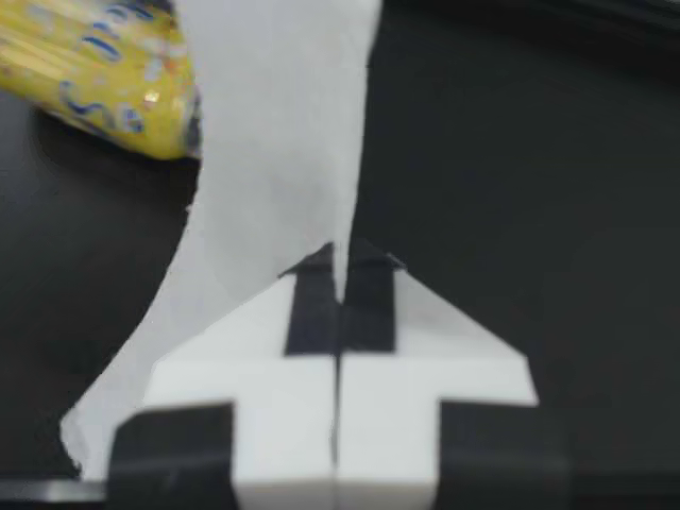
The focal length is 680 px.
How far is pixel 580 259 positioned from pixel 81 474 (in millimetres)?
236

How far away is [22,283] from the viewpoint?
0.316 m

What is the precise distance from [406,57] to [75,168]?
7.50 inches

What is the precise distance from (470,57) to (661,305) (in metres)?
0.173

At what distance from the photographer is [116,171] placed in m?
0.348

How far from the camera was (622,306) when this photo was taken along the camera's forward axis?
0.991 feet

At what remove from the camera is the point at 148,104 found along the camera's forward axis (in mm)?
296

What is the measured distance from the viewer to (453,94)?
36.9cm

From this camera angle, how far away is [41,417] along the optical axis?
28.1cm

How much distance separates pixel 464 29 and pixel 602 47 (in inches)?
3.11

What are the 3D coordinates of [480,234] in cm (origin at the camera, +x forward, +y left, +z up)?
(32.3, -6.9, 1.5)

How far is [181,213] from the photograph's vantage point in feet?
1.094

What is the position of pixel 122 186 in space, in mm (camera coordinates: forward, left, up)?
(343, 108, 40)

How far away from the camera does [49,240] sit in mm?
327

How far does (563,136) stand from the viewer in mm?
353

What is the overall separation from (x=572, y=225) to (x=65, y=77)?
24.6 cm

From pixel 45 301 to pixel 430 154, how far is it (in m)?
0.200

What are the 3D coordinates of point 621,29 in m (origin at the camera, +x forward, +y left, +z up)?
(0.393, -0.165, 0.137)
